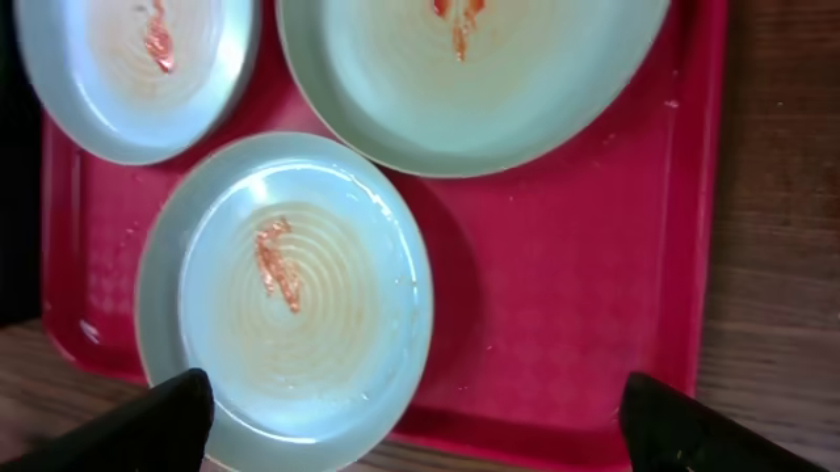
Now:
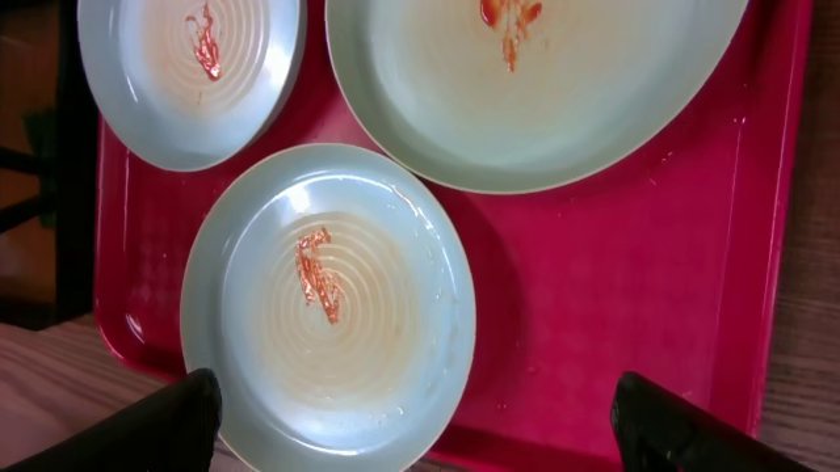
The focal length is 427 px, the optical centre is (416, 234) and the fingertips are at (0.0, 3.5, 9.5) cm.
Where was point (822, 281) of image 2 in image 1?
[748, 250]
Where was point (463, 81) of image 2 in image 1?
[417, 71]
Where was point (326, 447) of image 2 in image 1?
[286, 436]
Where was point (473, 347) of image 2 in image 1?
[431, 328]
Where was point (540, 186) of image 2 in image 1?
[492, 169]
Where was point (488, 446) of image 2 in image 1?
[450, 424]
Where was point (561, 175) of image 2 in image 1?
[512, 157]
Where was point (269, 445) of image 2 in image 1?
[230, 436]
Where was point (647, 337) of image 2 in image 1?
[596, 312]
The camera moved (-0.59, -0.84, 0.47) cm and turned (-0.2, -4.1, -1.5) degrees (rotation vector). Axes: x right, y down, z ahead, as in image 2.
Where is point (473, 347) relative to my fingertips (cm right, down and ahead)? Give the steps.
In image 1: (431, 328)
Lens distortion: small
Corrected for the turn = (431, 328) rotated by (0.2, 4.1, 1.5) degrees = (459, 328)
Disparity in y = 328 - 347 = -19 px
Pixels from centre = 328 - 234 = 94 px
Depth = (focal length * move down - pixels from centre * move ahead) / disparity = (427 * (-0.84) - 94 * 0.47) / (-19) = (-358.68 - 44.18) / (-19) = -402.86 / (-19) = 21.2 cm
Right of the camera = (x - centre x) * depth / focal length = (473 - 416) * 21.2 / 427 = 2.8 cm
Down from the camera = (y - centre y) * depth / focal length = (347 - 234) * 21.2 / 427 = 5.6 cm
From the fingertips = (right, down, depth) - fingertips = (2.8, 5.6, 21.2) - (0.0, 3.5, 9.5) = (2.8, 2.1, 11.7) cm
Between the fingers? no
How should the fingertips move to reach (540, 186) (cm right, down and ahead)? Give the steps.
In image 1: (492, 169)
Lens distortion: small
Corrected for the turn = (492, 169) rotated by (0.2, 4.1, 1.5) degrees = (526, 169)
Disparity in y = 169 - 186 = -17 px
Pixels from centre = 169 - 234 = -65 px
Depth = (focal length * move down - pixels from centre * move ahead) / disparity = (427 * (-0.84) - (-65) * 0.47) / (-17) = (-358.68 - (-30.55)) / (-17) = -328.13 / (-17) = 19.3 cm
Right of the camera = (x - centre x) * depth / focal length = (540 - 416) * 19.3 / 427 = 5.6 cm
Down from the camera = (y - centre y) * depth / focal length = (186 - 234) * 19.3 / 427 = -2.2 cm
From the fingertips = (right, down, depth) - fingertips = (5.6, -2.2, 19.3) - (0.0, 3.5, 9.5) = (5.6, -5.7, 9.8) cm
Between the fingers? no
